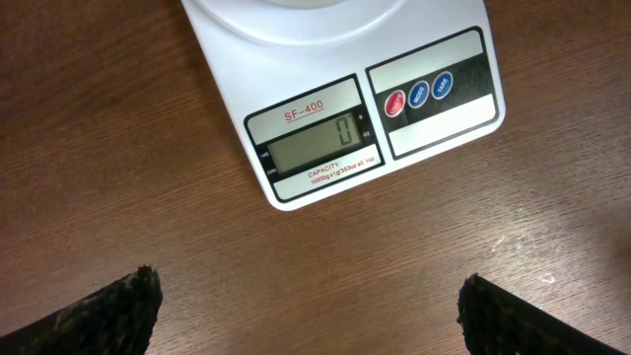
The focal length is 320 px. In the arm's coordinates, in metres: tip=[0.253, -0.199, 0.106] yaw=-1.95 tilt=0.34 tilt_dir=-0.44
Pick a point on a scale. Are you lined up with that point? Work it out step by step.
Scale: at (358, 79)
Going straight down, the gripper lands at: (310, 209)
Gap right in the picture ≈ 0.026 m
Gap up in the picture ≈ 0.079 m
Picture right, in the arm's axes = (cos(yaw), sin(yaw)) = (cos(-1.95), sin(-1.95)) = (-0.370, -0.929)
Picture up, in the arm's axes = (-sin(yaw), cos(yaw)) = (0.929, -0.370)
Move = gap right × picture right + gap up × picture up = 0.026 × (-0.370, -0.929) + 0.079 × (0.929, -0.370) = (0.064, -0.053) m
New position = tip + move = (0.253, -0.199) + (0.064, -0.053) = (0.317, -0.252) m
Length of the move = √(0.064² + (-0.053)²) = 0.083 m
Lined up (within 0.02 m)? 0.083 ≥ 0.02, so no
